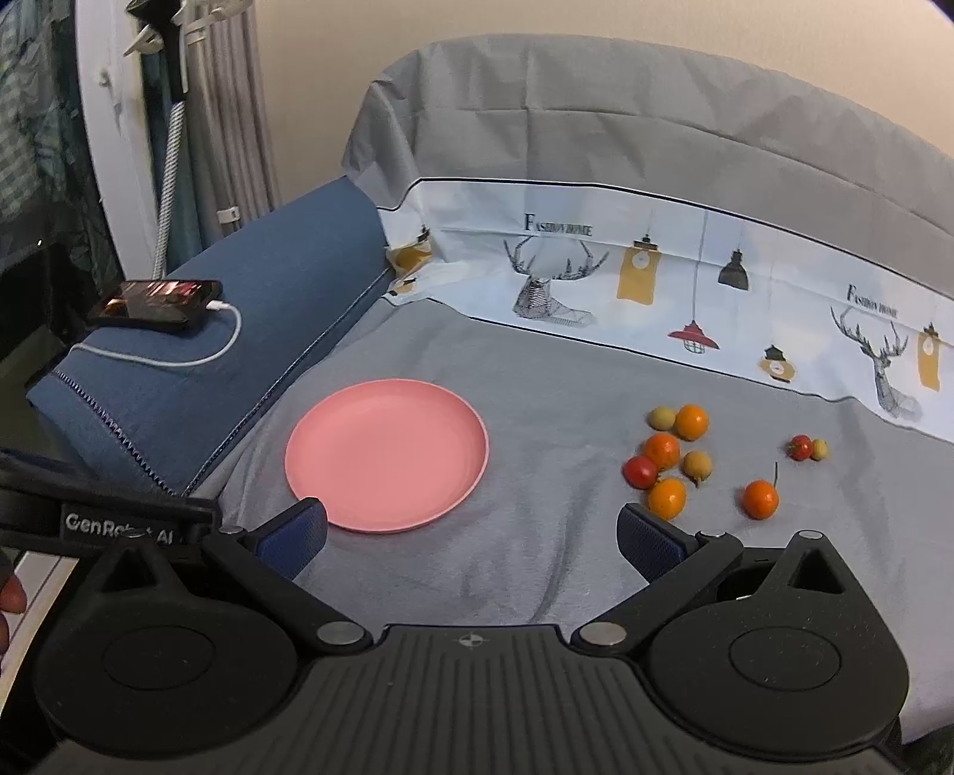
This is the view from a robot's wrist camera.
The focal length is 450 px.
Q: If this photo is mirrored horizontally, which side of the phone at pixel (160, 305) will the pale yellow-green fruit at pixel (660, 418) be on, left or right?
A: Left
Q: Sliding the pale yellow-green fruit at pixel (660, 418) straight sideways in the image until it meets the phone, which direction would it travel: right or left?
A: Left
